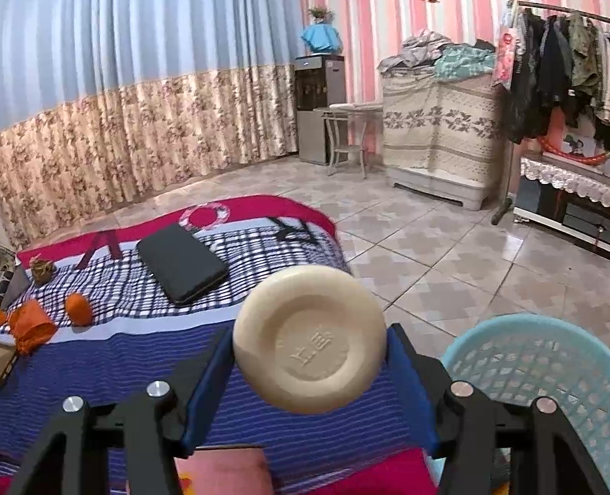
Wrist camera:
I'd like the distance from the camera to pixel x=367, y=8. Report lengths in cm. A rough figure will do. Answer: 201 cm
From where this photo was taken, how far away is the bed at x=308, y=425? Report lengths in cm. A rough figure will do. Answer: 20 cm
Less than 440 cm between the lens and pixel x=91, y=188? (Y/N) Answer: Y
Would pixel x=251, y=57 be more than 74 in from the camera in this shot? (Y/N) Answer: Y
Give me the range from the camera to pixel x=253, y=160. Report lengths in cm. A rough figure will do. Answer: 282 cm
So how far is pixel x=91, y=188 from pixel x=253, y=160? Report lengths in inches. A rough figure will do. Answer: 60 in
